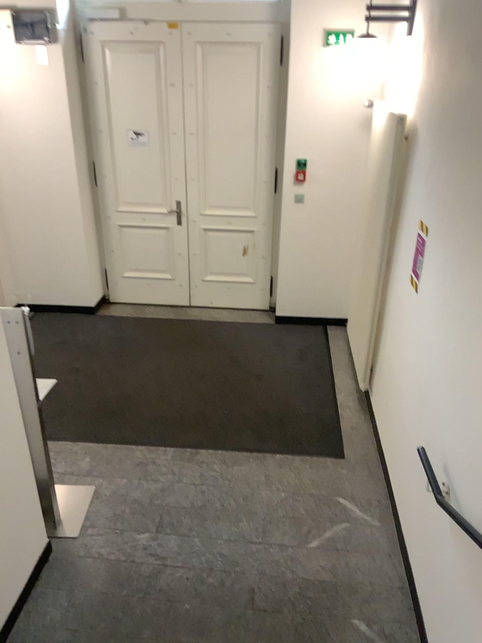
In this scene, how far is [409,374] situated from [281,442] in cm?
118

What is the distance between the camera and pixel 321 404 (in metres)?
4.22

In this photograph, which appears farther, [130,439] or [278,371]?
[278,371]

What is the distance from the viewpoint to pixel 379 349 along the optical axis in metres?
3.93

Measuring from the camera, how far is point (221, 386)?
4449mm

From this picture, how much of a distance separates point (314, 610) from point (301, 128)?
369 cm

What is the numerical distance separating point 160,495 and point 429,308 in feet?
6.46

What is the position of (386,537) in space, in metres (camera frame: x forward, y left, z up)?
(3.05, -0.84, -1.28)

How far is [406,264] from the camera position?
10.8 ft

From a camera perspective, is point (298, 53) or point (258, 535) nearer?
point (258, 535)

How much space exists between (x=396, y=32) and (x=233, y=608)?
350cm

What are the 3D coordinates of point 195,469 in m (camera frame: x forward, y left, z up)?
(3.55, 0.29, -1.04)

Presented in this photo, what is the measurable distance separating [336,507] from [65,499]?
5.36 feet

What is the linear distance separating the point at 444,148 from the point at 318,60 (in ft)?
7.59

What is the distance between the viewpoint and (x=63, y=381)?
4449mm

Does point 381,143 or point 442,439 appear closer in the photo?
point 442,439

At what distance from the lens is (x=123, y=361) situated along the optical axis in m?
4.78

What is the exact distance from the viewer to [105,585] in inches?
108

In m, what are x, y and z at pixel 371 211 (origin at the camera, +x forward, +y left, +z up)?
(4.24, -1.05, 0.82)

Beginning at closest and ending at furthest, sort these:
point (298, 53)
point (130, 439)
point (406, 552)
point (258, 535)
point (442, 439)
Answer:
1. point (442, 439)
2. point (406, 552)
3. point (258, 535)
4. point (130, 439)
5. point (298, 53)

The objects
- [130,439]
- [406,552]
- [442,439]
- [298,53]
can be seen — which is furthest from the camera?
[298,53]

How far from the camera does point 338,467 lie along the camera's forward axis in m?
3.59

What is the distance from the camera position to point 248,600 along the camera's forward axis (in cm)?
268
